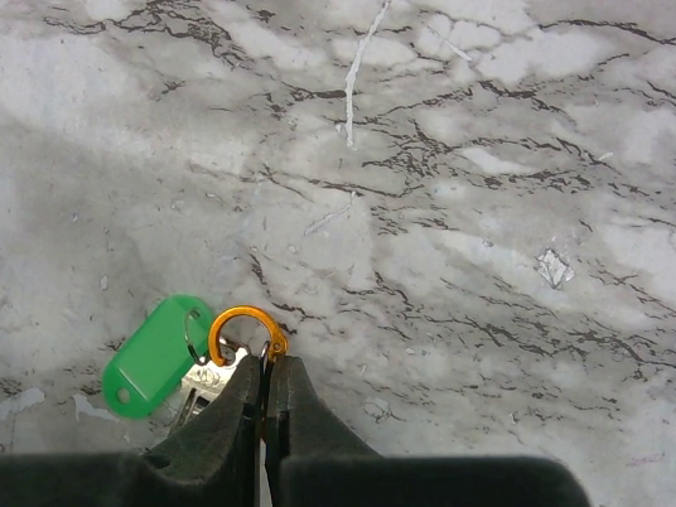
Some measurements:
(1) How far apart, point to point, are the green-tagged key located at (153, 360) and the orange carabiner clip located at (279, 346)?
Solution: 42 mm or so.
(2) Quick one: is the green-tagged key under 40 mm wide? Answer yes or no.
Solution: Yes
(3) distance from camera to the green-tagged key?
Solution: Around 164 mm.
